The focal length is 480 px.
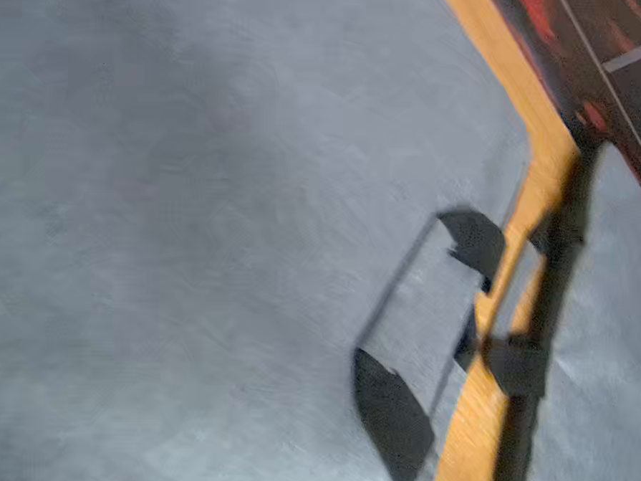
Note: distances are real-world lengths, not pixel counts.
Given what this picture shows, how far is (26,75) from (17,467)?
0.422ft

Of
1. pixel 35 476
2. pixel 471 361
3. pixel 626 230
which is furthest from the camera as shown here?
pixel 626 230

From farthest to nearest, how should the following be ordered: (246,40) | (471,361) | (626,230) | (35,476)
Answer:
(626,230) > (471,361) > (246,40) > (35,476)

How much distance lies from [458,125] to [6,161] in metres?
0.272

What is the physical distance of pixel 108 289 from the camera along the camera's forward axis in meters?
0.173

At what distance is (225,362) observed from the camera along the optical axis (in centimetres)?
19.6

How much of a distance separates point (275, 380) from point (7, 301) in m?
0.109

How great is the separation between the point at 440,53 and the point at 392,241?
0.144m

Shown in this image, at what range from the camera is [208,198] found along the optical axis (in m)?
0.206

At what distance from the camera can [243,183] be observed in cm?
21.9

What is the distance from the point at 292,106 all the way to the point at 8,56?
126mm

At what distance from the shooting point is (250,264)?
21.3 centimetres

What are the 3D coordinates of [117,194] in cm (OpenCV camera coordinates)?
(-7.9, -1.6, 18.2)

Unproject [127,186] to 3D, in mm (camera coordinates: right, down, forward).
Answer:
(-77, -20, 185)

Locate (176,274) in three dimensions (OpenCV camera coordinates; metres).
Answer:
(-0.059, 0.013, 0.190)

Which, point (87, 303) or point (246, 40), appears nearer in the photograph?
point (87, 303)

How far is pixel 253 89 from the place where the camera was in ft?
0.766

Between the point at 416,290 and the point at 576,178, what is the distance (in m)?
0.302

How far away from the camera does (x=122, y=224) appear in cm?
18.1

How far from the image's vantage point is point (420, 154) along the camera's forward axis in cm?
30.3

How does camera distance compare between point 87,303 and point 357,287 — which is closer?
point 87,303

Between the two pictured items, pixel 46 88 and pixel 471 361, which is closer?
pixel 46 88

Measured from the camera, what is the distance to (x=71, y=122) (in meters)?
0.177
